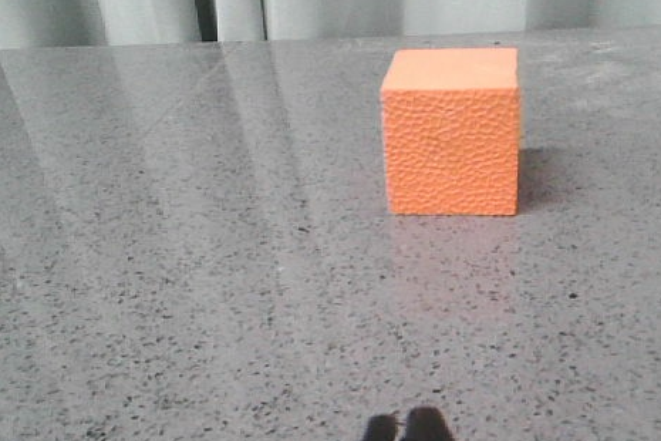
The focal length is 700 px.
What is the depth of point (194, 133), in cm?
43.7
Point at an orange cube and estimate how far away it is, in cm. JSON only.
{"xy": [452, 130], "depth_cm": 30.3}
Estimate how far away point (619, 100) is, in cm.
45.0
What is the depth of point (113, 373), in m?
0.239
